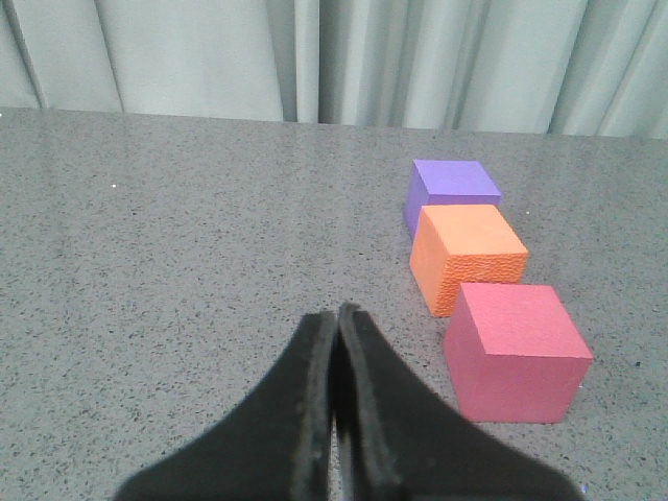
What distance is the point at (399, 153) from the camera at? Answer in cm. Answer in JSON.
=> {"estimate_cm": 60.2}
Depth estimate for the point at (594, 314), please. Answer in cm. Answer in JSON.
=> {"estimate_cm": 39.4}
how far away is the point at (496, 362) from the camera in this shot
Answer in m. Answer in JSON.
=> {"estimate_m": 0.279}
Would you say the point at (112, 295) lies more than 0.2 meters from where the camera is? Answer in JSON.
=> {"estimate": true}
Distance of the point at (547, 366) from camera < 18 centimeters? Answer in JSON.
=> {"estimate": false}
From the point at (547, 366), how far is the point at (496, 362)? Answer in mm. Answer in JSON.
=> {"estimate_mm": 29}
